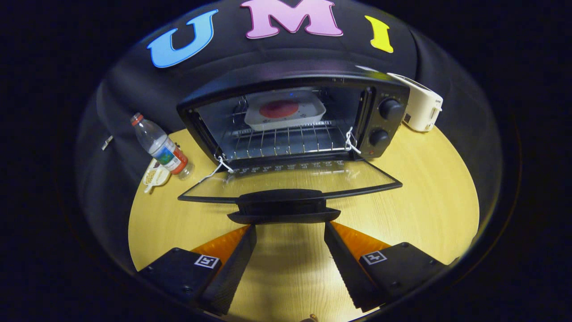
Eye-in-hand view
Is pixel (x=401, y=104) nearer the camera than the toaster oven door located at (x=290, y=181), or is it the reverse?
Pixel (x=401, y=104)
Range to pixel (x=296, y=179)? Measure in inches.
Roughly 9.8 inches
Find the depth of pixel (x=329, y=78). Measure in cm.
Roughly 12.6 centimetres
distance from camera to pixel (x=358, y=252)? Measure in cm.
Roughly 7.4 centimetres
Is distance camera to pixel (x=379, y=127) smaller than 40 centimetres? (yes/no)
Yes
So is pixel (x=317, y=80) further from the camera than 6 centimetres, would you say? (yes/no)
Yes
